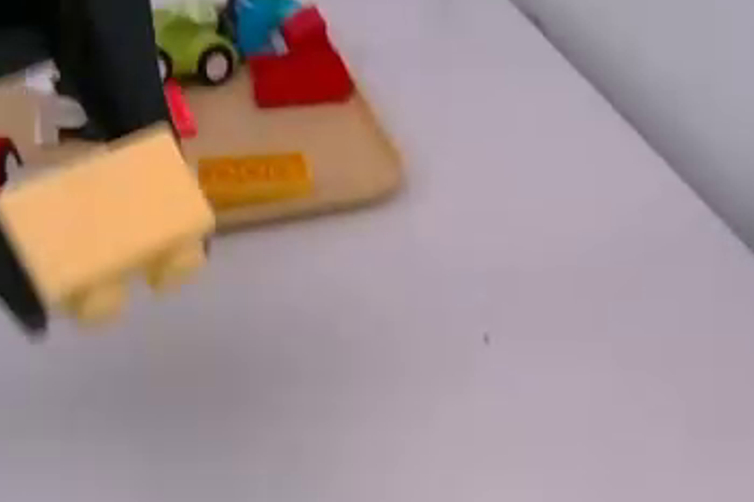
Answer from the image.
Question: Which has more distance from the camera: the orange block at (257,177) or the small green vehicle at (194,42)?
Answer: the small green vehicle

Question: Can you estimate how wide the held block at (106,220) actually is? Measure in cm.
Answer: 2.4 centimetres

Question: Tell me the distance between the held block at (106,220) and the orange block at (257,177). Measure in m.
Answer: 0.335 metres

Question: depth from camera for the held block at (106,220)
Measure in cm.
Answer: 15.1 centimetres

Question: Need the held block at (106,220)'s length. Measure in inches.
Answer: 1.4 inches

